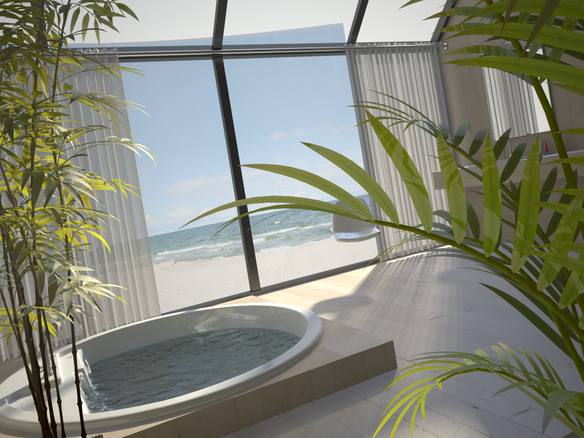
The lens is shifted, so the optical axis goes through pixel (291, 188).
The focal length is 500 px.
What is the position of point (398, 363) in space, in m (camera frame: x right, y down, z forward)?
(0.48, 0.79, 2.29)

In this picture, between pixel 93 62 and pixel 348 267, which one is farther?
pixel 348 267

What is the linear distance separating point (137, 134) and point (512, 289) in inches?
488

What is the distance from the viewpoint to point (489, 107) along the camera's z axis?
4.90m

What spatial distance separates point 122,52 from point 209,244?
11.1m

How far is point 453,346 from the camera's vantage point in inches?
93.7

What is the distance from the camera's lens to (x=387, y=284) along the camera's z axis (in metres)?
3.87

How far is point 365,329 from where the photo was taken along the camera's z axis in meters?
2.86

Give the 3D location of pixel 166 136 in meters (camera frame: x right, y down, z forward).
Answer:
(-3.54, -1.49, 14.27)

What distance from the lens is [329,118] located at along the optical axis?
15367mm

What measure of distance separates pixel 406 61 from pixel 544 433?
4.08 meters

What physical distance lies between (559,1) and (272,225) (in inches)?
585

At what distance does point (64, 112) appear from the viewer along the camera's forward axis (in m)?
3.63

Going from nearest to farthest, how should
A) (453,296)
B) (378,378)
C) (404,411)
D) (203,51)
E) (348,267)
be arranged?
1. (404,411)
2. (378,378)
3. (453,296)
4. (203,51)
5. (348,267)

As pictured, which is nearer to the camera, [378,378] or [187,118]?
[378,378]

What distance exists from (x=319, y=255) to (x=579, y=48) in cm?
1496

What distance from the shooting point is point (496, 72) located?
4.77 m

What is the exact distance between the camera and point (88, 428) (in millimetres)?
1804

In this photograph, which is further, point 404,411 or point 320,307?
point 320,307

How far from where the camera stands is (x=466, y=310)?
2900 millimetres

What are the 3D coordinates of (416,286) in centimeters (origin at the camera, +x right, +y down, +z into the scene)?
(90, 71, 367)

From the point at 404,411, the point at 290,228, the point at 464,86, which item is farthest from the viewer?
the point at 290,228

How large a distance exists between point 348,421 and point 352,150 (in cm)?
1386
